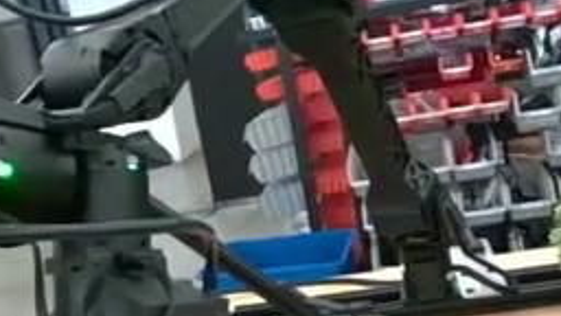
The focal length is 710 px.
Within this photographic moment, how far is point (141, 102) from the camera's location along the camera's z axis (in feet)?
1.323

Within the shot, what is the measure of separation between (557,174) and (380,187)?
1.751 m

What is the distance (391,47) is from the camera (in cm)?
237.3

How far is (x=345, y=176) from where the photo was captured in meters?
2.791

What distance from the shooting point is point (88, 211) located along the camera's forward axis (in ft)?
1.272

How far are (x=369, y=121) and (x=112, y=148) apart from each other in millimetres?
339

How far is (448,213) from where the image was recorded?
778 mm

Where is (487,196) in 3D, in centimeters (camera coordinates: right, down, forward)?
(68.2, 12.9, 232.9)

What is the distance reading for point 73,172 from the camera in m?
0.380

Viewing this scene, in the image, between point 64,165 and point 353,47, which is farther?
point 353,47

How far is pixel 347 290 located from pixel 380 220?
12.5 centimetres

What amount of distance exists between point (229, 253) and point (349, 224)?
2105 mm

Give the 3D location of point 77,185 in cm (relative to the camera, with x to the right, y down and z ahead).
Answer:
(-11.0, 1.5, 38.5)

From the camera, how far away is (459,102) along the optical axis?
7.675ft

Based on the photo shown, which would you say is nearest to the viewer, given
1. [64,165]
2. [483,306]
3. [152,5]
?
[64,165]

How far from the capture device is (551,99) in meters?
2.245

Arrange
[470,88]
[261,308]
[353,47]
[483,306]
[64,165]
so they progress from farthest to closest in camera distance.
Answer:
[470,88] > [261,308] > [483,306] > [353,47] > [64,165]

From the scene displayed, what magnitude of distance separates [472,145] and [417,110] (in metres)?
0.217

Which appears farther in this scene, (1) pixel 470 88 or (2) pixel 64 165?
(1) pixel 470 88

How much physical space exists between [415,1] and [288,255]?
102.1 centimetres

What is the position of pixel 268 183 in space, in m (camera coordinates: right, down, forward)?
(-0.052, 0.112, 3.043)

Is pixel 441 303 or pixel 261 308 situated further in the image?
pixel 261 308

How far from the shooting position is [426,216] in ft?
2.474
